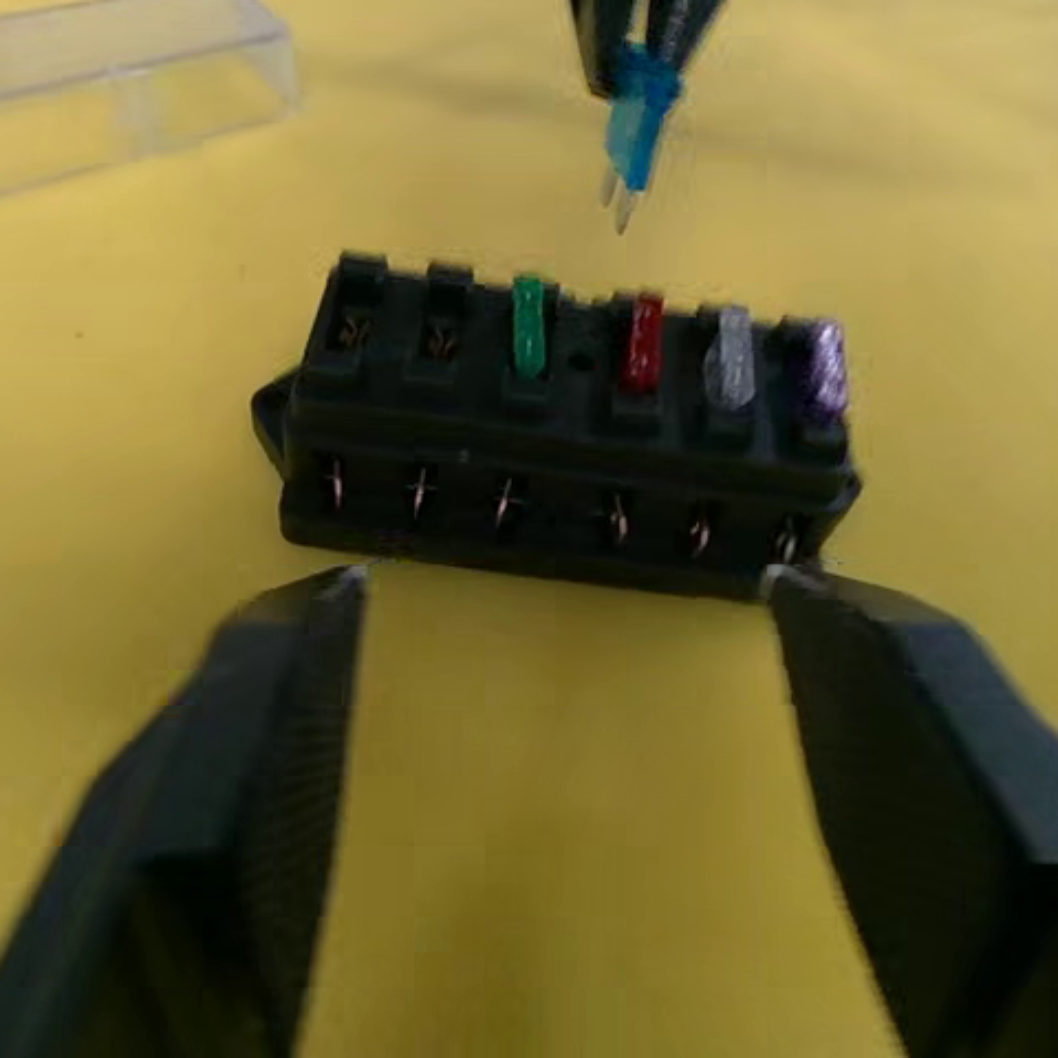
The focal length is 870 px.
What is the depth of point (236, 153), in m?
0.219
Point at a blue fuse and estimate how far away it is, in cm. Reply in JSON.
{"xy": [640, 100], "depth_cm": 11.1}
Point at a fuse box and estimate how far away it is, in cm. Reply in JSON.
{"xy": [563, 452], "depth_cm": 13.6}
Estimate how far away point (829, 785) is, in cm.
8.1
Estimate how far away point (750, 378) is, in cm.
13.8
